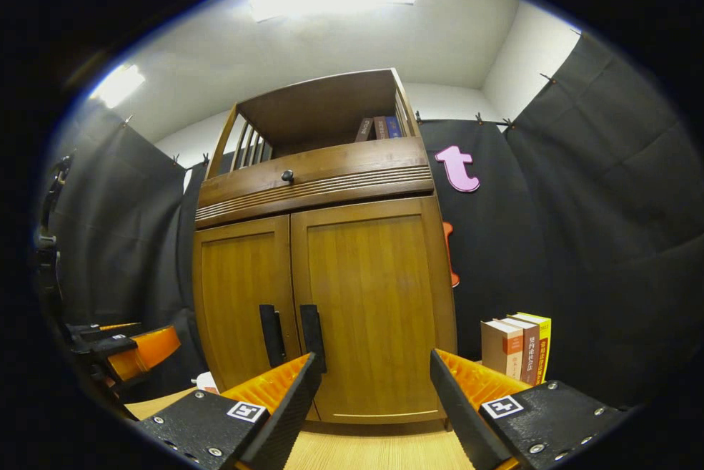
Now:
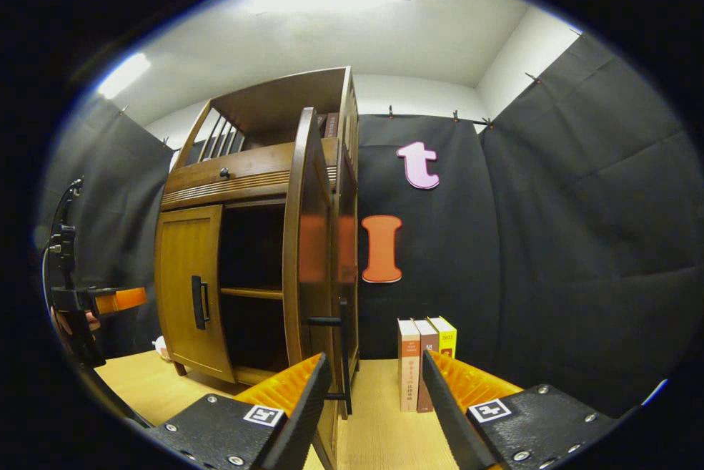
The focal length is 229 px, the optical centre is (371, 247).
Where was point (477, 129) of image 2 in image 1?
[501, 130]
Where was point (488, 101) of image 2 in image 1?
[499, 102]
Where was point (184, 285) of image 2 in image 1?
[241, 312]
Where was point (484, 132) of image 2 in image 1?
[506, 133]
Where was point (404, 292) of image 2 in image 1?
[466, 296]
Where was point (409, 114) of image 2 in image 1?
[436, 119]
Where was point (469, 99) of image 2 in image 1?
[479, 101]
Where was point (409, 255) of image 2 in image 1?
[464, 258]
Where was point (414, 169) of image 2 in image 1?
[455, 172]
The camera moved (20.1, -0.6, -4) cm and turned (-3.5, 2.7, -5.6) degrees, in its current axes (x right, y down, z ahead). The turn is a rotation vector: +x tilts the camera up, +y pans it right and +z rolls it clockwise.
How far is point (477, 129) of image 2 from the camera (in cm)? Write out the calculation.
Same point in image 1: (501, 130)
Lens distortion: too large to triangulate
Estimated depth ≈ 117.6 cm
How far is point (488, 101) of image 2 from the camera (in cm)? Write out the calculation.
Same point in image 1: (499, 102)
Lens distortion: too large to triangulate
Estimated depth ≈ 160.0 cm
